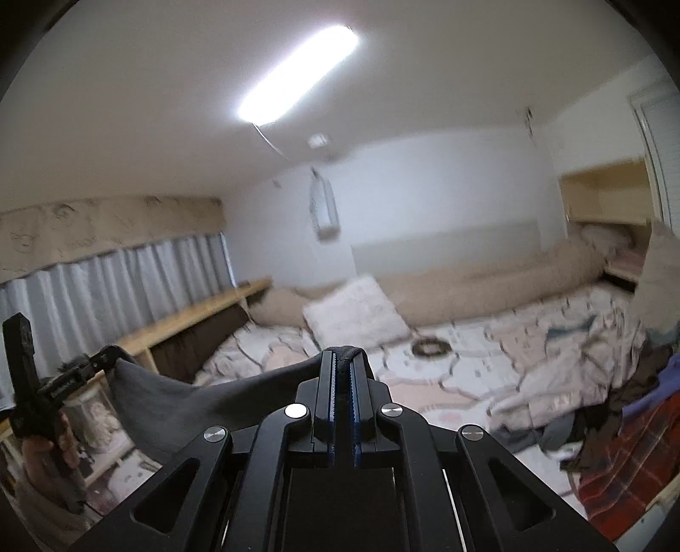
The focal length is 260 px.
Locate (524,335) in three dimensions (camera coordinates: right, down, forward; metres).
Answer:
(0.692, 0.168, 0.822)

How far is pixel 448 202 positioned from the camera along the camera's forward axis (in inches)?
51.96

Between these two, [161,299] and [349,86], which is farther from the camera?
[161,299]

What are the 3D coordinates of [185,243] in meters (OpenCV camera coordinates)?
(-0.922, -0.285, 1.326)

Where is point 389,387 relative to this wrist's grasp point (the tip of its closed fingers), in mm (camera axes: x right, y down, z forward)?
(147, 270, 662)

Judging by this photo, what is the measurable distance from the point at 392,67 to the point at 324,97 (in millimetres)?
273

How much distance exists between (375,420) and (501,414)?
60.2cm

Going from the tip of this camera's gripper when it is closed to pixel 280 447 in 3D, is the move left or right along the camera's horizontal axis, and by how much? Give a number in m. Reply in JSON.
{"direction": "left", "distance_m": 0.018}

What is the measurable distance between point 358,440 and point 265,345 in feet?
3.693

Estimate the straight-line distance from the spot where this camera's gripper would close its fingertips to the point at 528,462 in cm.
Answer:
52.5

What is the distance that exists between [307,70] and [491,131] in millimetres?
1158

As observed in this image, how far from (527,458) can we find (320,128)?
135.3 centimetres

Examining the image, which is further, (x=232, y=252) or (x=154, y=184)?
(x=232, y=252)

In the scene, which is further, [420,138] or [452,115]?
[420,138]

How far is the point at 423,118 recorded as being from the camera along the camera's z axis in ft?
3.462

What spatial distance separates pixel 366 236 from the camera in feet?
4.843

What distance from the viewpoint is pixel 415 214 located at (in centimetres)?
138.0

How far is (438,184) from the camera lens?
4.287ft

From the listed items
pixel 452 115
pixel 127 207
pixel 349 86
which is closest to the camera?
pixel 349 86

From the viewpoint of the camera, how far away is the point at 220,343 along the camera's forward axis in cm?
113.2

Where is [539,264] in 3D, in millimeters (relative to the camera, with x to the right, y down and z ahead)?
(1032, -144, 1095)

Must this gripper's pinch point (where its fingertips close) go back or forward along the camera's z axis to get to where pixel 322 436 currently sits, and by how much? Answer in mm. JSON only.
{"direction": "back", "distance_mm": 58}

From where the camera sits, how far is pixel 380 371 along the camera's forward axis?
906 mm

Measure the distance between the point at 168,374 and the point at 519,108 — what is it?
204.1 centimetres

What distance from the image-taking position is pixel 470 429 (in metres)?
0.065

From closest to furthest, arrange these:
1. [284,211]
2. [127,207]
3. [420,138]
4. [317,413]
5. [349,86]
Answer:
[317,413], [349,86], [127,207], [420,138], [284,211]

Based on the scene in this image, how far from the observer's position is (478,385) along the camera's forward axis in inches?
26.17
